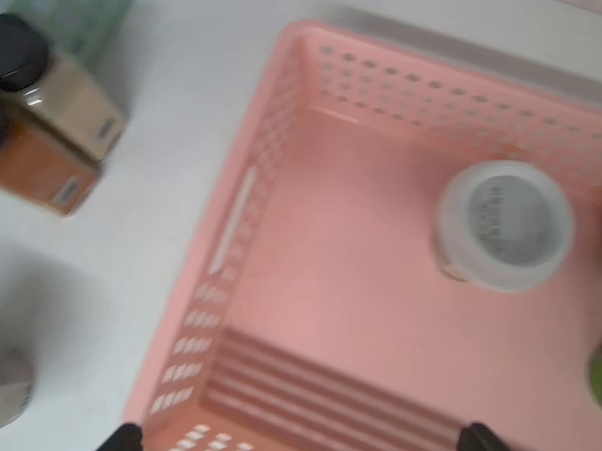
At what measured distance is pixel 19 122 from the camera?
9.03 inches

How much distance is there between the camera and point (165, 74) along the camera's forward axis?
0.34 meters

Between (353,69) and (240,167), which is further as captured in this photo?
(353,69)

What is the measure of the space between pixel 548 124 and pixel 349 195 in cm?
13.7

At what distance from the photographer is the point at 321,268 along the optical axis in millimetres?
293

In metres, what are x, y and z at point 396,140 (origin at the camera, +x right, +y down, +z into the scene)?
(0.075, -0.063, 0.315)

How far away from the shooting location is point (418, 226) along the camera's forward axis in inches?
11.84

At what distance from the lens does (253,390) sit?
0.28 metres

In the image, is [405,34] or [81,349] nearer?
[81,349]

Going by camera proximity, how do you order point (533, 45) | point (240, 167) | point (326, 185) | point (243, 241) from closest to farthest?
point (240, 167)
point (243, 241)
point (326, 185)
point (533, 45)

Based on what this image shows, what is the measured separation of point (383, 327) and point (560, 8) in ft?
1.00

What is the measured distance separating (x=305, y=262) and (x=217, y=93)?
0.15 metres

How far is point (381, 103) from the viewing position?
0.29 metres

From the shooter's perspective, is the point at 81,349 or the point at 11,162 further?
the point at 81,349

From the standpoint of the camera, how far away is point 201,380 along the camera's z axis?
272mm

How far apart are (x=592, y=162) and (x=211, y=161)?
0.27 meters

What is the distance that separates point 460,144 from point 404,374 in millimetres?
162

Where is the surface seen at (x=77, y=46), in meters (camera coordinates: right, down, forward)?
(-0.178, -0.133, 0.312)

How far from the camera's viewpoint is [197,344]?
0.809 ft

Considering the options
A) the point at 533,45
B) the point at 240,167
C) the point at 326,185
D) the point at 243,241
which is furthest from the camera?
the point at 533,45

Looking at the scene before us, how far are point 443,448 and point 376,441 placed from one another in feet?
0.14

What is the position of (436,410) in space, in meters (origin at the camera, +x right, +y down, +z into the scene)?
(0.091, 0.116, 0.274)

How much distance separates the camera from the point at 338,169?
310mm
